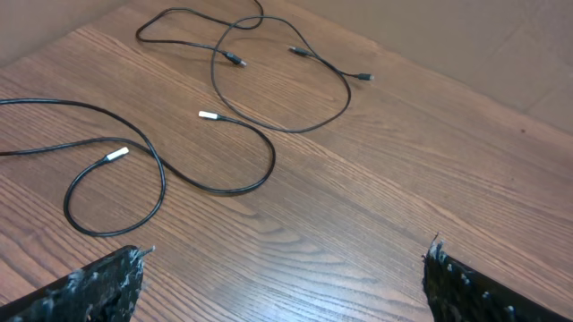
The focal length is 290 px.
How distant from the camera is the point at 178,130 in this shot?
44.7cm

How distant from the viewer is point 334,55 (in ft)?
2.085

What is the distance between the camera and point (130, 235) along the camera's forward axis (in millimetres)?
351

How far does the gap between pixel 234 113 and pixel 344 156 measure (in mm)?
198

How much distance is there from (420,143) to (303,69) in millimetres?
268

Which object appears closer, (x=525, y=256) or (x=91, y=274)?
(x=91, y=274)

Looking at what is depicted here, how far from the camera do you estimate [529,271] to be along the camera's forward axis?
1.433ft

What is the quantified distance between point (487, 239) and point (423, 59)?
0.429 meters

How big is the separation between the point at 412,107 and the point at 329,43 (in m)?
0.233

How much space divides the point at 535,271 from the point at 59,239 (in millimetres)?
656

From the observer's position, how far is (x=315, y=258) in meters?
0.382

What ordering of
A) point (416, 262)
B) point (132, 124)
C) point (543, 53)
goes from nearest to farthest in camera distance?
1. point (416, 262)
2. point (132, 124)
3. point (543, 53)

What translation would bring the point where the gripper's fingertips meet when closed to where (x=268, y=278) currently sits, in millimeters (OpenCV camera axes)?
(-23, 110, 261)

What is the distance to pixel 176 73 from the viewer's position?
1.679 feet

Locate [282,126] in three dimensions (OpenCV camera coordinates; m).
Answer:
(-0.009, -0.060, 0.494)

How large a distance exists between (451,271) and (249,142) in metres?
0.401

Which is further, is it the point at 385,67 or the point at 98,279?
the point at 385,67

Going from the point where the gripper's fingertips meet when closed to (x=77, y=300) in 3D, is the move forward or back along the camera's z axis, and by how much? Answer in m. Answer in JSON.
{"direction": "back", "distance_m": 0.029}

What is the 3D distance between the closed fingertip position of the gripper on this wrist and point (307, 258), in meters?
0.301

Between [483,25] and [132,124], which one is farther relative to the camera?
[483,25]

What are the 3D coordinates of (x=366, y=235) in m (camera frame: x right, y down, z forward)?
(0.113, 0.106, 0.415)

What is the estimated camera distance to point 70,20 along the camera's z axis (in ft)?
1.737

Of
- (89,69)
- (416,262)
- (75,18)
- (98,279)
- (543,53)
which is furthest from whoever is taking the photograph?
(543,53)

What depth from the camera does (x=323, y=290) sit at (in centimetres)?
36.2

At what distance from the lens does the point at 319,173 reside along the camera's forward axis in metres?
0.456

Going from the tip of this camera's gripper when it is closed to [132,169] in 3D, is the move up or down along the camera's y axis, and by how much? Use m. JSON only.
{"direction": "up", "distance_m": 0.023}

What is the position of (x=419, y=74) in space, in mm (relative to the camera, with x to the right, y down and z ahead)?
(302, -200, 662)
